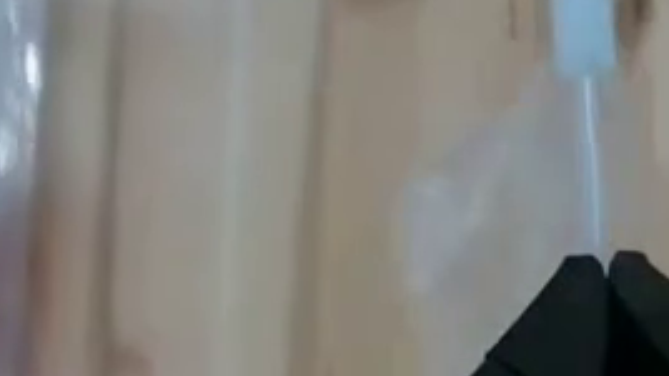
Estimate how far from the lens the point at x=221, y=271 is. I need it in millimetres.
358mm

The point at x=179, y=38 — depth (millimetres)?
386mm

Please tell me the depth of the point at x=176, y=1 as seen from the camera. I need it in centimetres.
39.0cm

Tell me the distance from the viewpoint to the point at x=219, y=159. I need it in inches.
14.4in

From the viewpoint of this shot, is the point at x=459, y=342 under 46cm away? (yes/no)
yes

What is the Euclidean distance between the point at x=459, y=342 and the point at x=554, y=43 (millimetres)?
111mm

